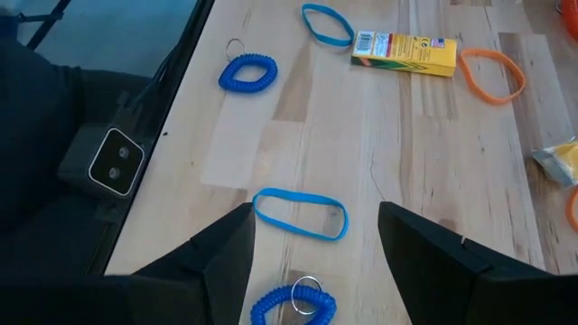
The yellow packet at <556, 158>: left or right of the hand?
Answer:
Right.
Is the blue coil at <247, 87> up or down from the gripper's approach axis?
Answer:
Up.
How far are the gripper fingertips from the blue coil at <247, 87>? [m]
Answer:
0.201 m.
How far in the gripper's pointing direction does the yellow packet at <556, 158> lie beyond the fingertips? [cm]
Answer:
10.9 cm.
